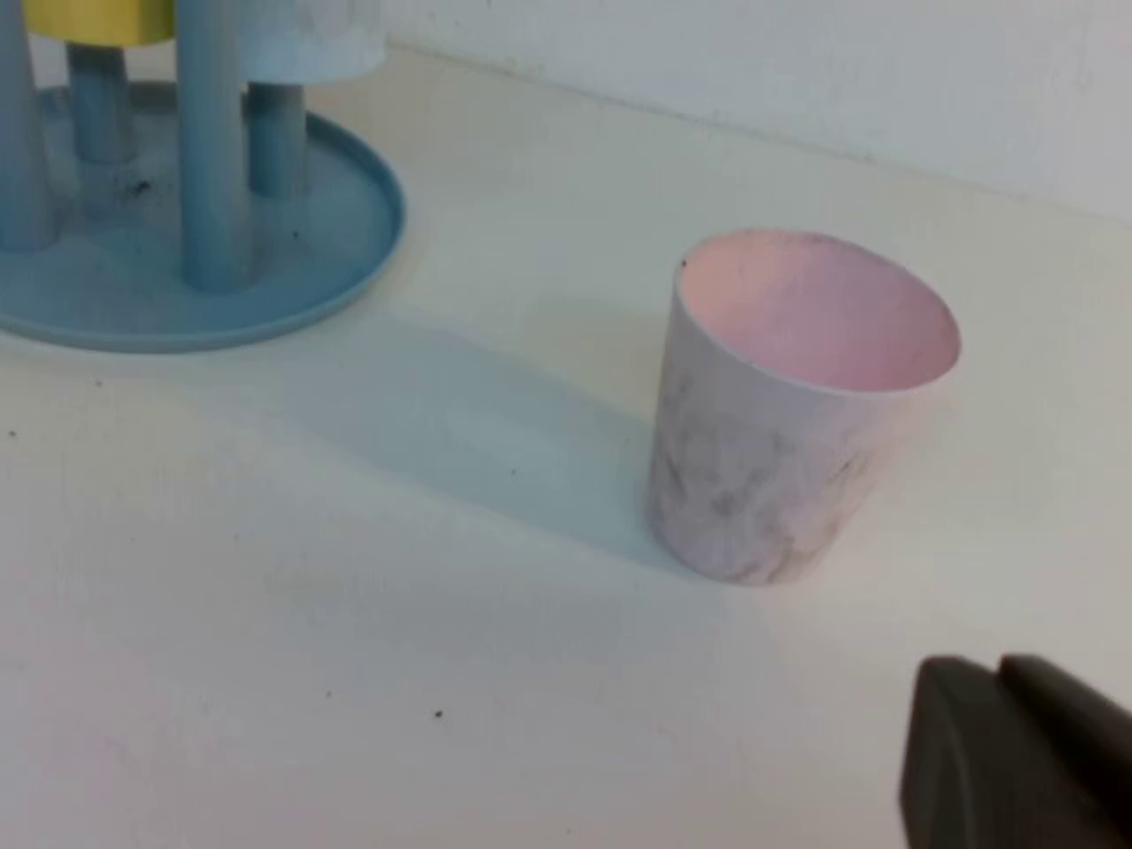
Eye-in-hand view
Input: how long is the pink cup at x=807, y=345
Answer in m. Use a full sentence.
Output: The overall length of the pink cup at x=807, y=345 works out to 0.108 metres.
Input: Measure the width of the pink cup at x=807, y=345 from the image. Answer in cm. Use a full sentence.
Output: To fit around the pink cup at x=807, y=345, the fingers should spread 6.9 centimetres.
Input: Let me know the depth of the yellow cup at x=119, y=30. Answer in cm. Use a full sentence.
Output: In this image, the depth of the yellow cup at x=119, y=30 is roughly 39.8 centimetres.
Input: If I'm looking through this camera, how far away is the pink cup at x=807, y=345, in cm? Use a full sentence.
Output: Measured from the camera, the pink cup at x=807, y=345 is 35.1 centimetres away.
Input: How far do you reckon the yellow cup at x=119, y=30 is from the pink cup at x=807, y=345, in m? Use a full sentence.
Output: The distance of the yellow cup at x=119, y=30 from the pink cup at x=807, y=345 is about 0.275 metres.
